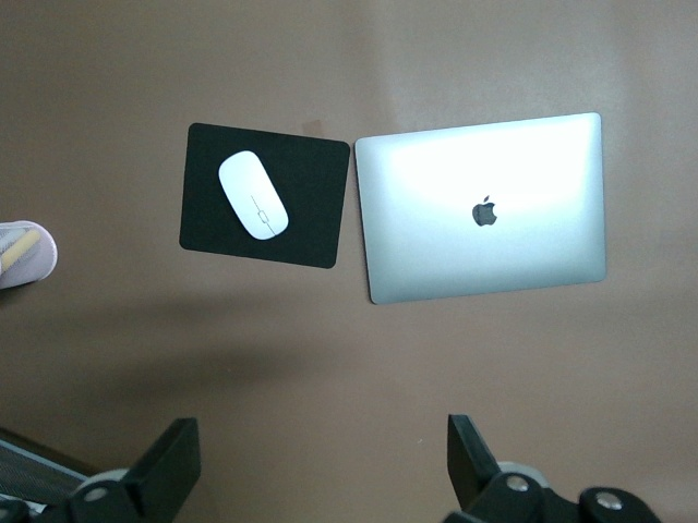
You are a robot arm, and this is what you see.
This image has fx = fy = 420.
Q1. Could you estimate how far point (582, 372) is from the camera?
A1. I'd say 56.1 centimeters.

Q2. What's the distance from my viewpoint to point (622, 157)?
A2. About 52.4 centimeters from the camera.

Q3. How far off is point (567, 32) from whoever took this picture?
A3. The depth is 50.7 centimeters.

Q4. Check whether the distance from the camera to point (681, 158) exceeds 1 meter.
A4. nope

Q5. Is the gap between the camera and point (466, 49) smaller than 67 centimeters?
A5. yep

